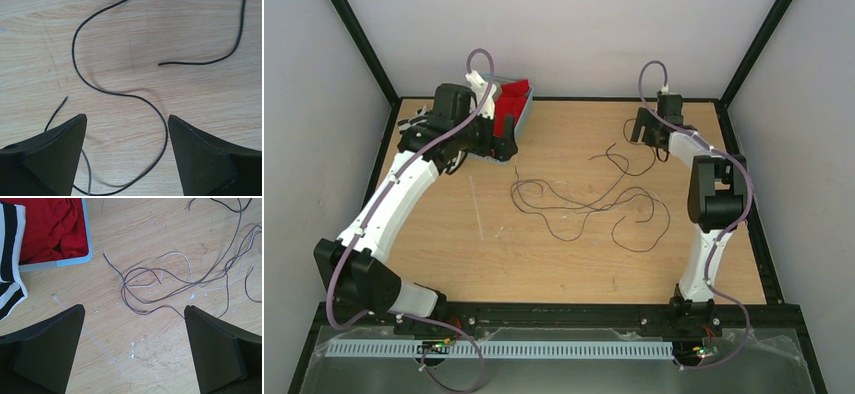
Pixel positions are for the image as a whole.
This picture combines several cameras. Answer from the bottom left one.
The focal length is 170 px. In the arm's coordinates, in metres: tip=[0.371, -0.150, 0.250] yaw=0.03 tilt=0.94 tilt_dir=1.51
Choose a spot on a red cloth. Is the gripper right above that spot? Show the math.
Red cloth: pixel (46, 221)
Where the gripper would land: (115, 303)
Offset right in the image ≈ -0.138 m
Offset up in the image ≈ 0.166 m
Image right, in the arm's axes = (cos(yaw), sin(yaw)) = (cos(0.03), sin(0.03)) = (1.000, 0.030)
Image up, in the arm's axes = (-sin(yaw), cos(yaw)) = (-0.030, 1.000)
Move = offset right × image right + offset up × image up = -0.138 × (1.000, 0.030) + 0.166 × (-0.030, 1.000) = (-0.143, 0.162) m
Goal = tip + move = (0.371, -0.150) + (-0.143, 0.162) = (0.228, 0.012) m
Length of the move = √((-0.143)² + 0.162²) = 0.216 m
Lined up (within 0.02 m)? 0.216 ≥ 0.02, so no
